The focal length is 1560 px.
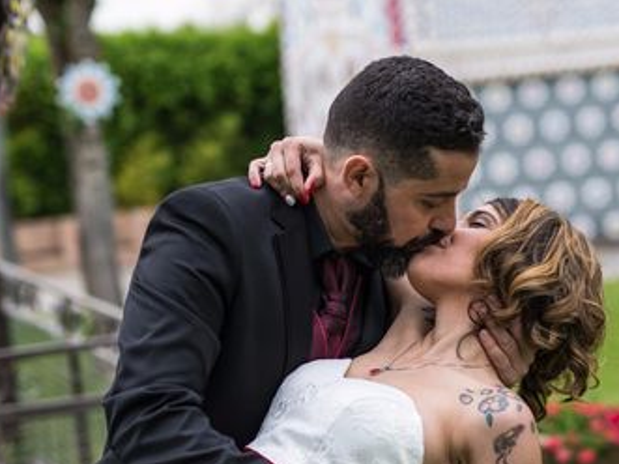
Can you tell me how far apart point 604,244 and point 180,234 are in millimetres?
17890

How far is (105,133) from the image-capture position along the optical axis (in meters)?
25.6

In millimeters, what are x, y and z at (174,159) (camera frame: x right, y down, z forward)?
(-2298, -1227, 26659)

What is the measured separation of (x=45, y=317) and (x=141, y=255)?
253 inches

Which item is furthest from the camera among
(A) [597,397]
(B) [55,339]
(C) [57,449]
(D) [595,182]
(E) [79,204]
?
(D) [595,182]

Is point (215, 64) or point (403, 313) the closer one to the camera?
point (403, 313)

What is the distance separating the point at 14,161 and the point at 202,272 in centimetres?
2317

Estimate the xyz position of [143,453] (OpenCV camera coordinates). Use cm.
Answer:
(-28, 37, 261)

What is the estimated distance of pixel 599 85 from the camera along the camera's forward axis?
20.1 metres

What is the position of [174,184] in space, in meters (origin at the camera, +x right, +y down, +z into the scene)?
(-2.26, -0.80, 26.24)

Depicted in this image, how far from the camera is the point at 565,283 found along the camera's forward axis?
2.79 meters

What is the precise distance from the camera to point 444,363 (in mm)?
2833

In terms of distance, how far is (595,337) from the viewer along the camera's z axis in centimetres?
286

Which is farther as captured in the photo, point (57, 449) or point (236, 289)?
point (57, 449)

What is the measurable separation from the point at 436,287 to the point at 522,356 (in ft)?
0.67

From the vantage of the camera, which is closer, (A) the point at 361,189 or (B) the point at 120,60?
(A) the point at 361,189

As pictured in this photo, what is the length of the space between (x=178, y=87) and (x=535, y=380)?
77.7 ft

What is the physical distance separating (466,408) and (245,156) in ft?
78.9

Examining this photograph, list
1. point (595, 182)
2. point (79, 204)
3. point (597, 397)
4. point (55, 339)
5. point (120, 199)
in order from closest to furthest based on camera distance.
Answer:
point (55, 339), point (597, 397), point (79, 204), point (595, 182), point (120, 199)

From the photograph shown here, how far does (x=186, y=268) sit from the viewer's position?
273 centimetres

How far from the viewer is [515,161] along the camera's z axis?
65.2ft

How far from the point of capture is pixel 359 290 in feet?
10.2

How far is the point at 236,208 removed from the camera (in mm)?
2847
